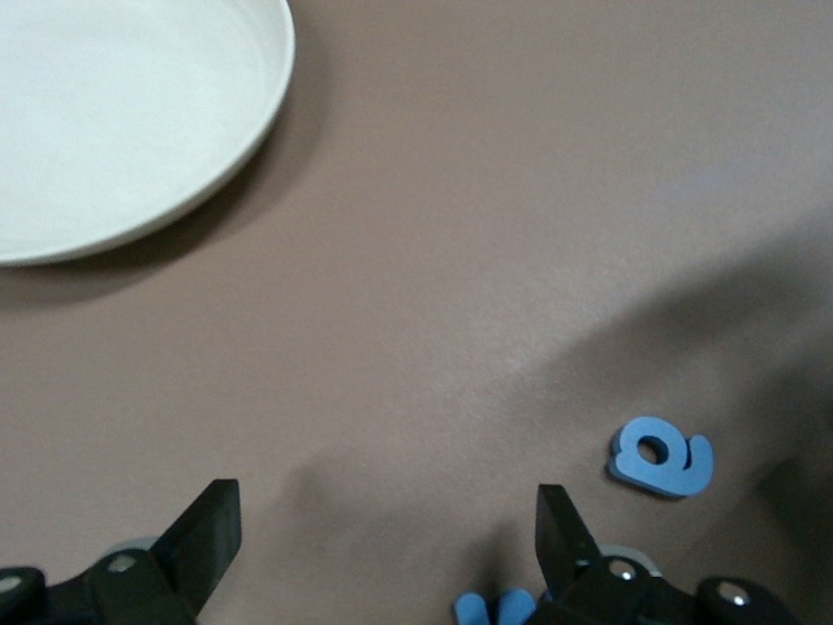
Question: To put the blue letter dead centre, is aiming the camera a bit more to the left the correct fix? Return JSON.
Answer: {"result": "no"}

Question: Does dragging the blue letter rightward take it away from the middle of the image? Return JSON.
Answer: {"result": "yes"}

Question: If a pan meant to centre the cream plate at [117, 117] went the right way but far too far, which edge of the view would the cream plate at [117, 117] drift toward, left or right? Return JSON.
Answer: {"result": "right"}

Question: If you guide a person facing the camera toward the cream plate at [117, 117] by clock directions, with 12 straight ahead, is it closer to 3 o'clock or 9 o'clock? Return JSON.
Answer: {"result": "3 o'clock"}

